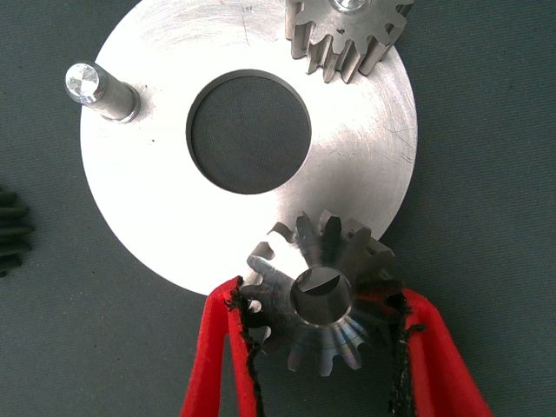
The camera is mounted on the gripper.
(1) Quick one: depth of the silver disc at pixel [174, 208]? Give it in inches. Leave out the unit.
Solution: 5.4
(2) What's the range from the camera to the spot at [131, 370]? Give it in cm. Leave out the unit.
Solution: 14.4
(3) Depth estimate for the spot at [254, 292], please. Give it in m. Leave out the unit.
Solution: 0.087
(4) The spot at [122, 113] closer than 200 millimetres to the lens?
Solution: yes
